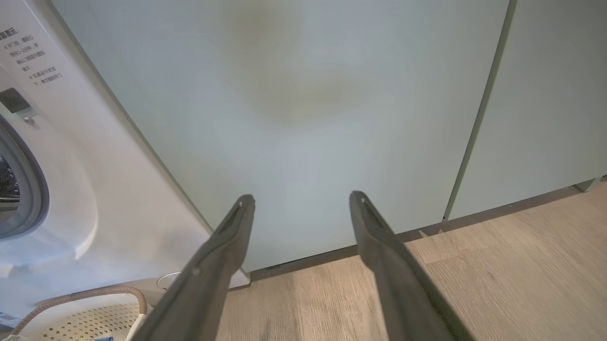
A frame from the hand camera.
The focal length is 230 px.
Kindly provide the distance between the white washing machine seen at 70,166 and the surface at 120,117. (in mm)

116 mm

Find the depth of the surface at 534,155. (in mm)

381 mm

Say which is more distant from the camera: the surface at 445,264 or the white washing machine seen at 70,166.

the surface at 445,264

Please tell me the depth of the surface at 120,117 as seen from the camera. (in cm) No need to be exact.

23 cm

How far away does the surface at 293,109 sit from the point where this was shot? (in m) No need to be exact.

0.26 m

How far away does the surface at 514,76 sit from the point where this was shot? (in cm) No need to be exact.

28 cm

